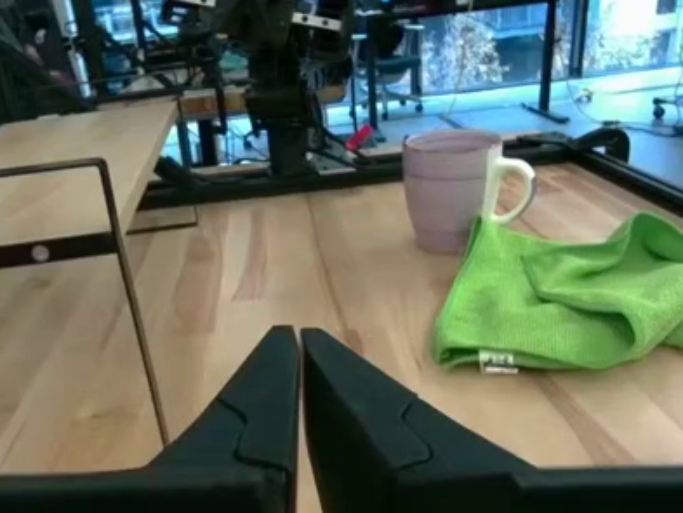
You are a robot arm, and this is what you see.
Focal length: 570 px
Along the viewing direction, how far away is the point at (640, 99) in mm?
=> Looks like 4854 mm.
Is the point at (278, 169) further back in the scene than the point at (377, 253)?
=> yes
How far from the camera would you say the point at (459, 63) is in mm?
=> 4841 mm.
